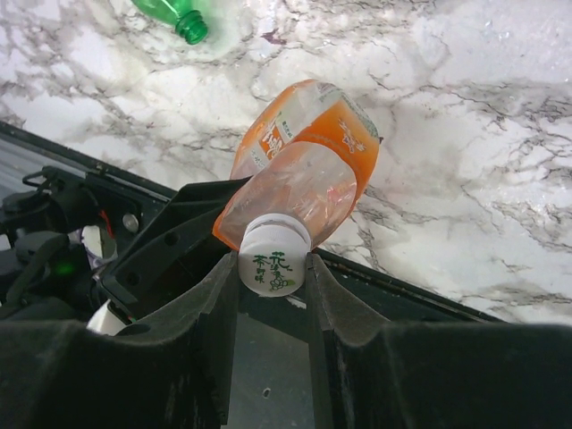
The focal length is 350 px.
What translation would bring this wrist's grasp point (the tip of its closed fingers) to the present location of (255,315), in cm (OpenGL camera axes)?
(-4.2, -12.1, -34.8)

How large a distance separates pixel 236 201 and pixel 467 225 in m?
0.25

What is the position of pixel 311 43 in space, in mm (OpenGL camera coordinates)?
(22, 169, -338)

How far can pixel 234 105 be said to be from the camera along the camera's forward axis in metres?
0.39

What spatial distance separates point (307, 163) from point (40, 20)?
0.50 meters

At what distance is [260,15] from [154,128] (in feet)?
0.65

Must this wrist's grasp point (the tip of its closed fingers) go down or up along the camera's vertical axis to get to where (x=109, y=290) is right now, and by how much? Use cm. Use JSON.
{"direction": "down", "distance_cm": 2.3}

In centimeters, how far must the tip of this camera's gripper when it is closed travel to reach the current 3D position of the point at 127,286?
10.3

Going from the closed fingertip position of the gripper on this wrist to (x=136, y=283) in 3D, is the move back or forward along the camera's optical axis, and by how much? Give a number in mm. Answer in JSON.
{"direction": "forward", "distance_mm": 56}

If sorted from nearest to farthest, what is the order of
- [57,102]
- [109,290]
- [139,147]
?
[109,290], [139,147], [57,102]

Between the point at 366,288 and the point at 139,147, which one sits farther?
the point at 139,147

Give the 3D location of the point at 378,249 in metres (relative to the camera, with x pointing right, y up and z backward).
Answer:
(0.100, -0.036, -0.389)

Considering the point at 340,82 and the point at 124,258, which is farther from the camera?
the point at 340,82

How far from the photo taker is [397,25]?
305 millimetres

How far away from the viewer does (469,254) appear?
13.80 inches

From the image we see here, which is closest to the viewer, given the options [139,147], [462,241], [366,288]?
[462,241]

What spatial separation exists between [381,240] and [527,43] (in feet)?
0.71

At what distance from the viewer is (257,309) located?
0.49 meters

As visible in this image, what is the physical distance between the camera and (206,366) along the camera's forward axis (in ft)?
0.26

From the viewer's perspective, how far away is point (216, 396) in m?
0.09

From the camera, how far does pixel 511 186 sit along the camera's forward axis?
31.4 centimetres

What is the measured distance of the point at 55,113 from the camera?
0.52 m

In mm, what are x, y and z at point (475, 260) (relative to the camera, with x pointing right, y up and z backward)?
(188, -44, -351)

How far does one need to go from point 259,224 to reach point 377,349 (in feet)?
0.38

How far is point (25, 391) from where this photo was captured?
0.03 m

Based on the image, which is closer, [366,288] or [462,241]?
[462,241]

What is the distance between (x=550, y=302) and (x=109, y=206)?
0.57m
